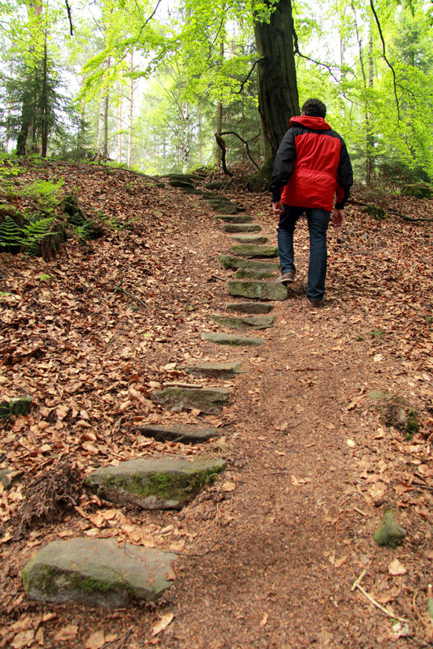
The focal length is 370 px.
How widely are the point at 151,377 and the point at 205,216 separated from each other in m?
5.88

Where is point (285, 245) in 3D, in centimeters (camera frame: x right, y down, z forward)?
(96, -111, 521)

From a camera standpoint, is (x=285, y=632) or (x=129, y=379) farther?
(x=129, y=379)

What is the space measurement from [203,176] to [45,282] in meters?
8.56

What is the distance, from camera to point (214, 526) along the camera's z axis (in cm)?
220

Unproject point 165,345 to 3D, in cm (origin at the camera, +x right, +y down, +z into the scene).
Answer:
(-58, 24, 429)

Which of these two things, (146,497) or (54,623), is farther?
(146,497)

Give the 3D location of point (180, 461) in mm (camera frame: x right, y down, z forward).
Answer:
(-255, 961, 2607)

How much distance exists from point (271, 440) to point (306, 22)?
1232cm

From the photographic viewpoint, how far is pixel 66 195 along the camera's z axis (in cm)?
621

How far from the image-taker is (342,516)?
7.07 feet

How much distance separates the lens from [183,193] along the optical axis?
1007 cm

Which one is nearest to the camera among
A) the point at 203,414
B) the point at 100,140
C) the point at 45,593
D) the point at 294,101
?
the point at 45,593

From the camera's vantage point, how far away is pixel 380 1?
9.73 meters

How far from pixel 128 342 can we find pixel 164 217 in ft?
15.1

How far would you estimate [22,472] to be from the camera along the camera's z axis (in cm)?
255

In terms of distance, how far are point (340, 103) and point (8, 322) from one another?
10966 mm

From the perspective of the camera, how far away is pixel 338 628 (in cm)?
164

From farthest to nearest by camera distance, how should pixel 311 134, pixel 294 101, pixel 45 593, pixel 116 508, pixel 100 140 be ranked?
1. pixel 100 140
2. pixel 294 101
3. pixel 311 134
4. pixel 116 508
5. pixel 45 593

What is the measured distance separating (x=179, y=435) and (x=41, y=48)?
11543 millimetres

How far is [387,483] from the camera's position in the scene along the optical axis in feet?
7.51

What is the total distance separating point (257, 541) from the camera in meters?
2.07
